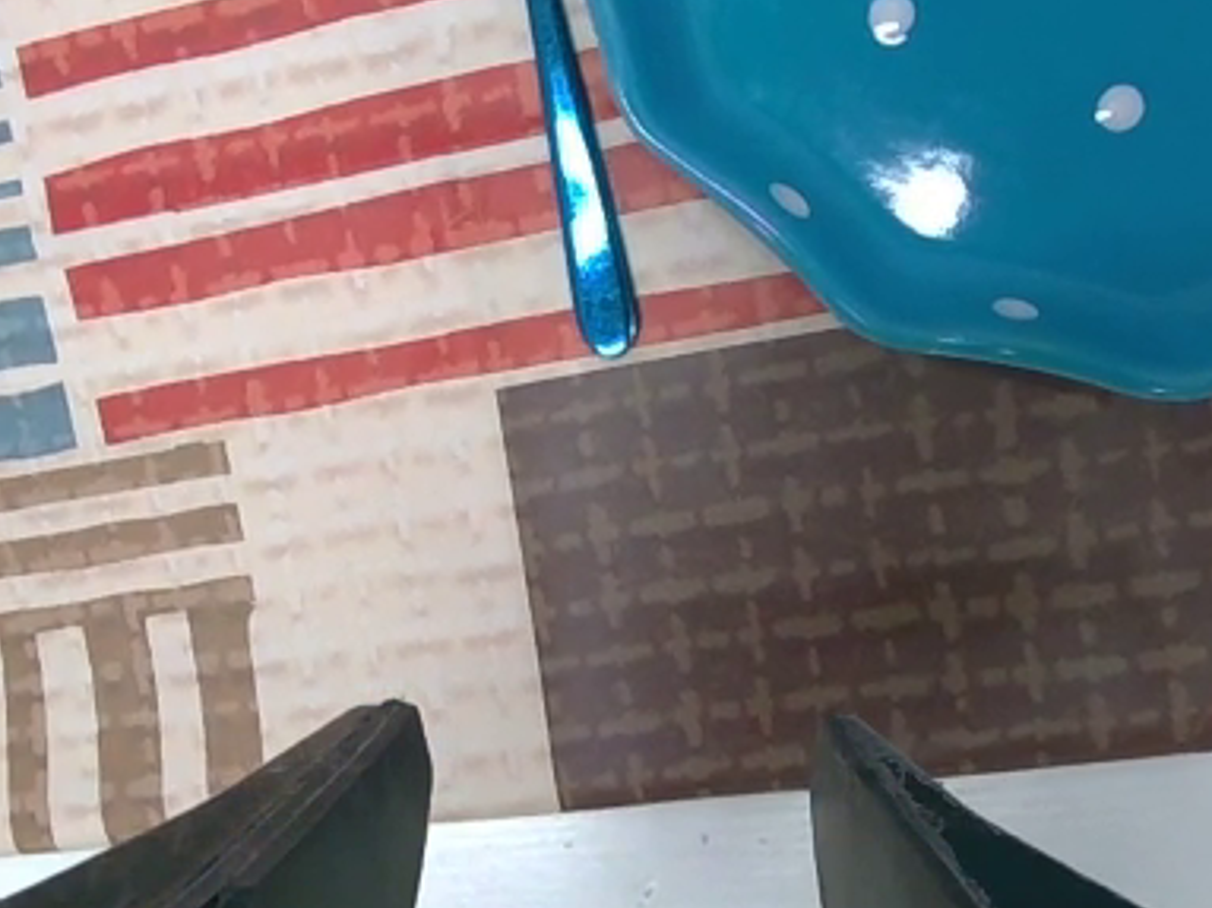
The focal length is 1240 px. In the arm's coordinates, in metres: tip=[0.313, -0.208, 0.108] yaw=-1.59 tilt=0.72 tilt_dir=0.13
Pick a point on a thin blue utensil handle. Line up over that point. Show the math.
Thin blue utensil handle: pixel (596, 251)
Going straight down, the gripper lands at: (687, 595)
Gap right in the picture ≈ -0.017 m
Gap up in the picture ≈ 0.064 m
Picture right, in the arm's axes = (cos(yaw), sin(yaw)) = (cos(-1.59), sin(-1.59)) = (-0.019, -1.000)
Picture up, in the arm's axes = (-sin(yaw), cos(yaw)) = (1.000, -0.019)
Move = gap right · picture right + gap up · picture up = -0.017 · (-0.019, -1.000) + 0.064 · (1.000, -0.019) = (0.064, 0.016) m
Goal = tip + move = (0.313, -0.208) + (0.064, 0.016) = (0.377, -0.192) m
Length of the move = √(0.064² + 0.016²) = 0.066 m
Already lined up (within 0.02 m)? 0.066 ≥ 0.02, so no
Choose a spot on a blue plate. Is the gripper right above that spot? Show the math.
Blue plate: pixel (1150, 109)
Going straight down, the gripper lands at: (687, 595)
Gap right in the picture ≈ 0.077 m
Gap up in the picture ≈ 0.086 m
Picture right, in the arm's axes = (cos(yaw), sin(yaw)) = (cos(-1.59), sin(-1.59)) = (-0.019, -1.000)
Picture up, in the arm's axes = (-sin(yaw), cos(yaw)) = (1.000, -0.019)
Move = gap right · picture right + gap up · picture up = 0.077 · (-0.019, -1.000) + 0.086 · (1.000, -0.019) = (0.085, -0.079) m
Goal = tip + move = (0.313, -0.208) + (0.085, -0.079) = (0.398, -0.287) m
Length of the move = √(0.085² + (-0.079)²) = 0.116 m
Lined up (within 0.02 m)? 0.116 ≥ 0.02, so no
